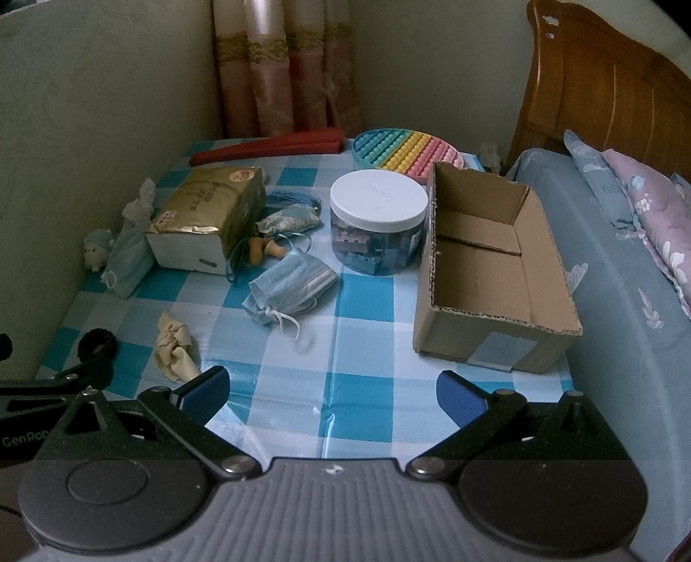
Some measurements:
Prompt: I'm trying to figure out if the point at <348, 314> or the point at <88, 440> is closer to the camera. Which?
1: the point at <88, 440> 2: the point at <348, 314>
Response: 1

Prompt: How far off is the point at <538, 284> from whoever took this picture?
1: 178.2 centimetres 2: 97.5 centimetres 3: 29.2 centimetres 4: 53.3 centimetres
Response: 3

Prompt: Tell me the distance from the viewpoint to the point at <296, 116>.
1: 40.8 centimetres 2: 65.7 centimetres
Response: 2

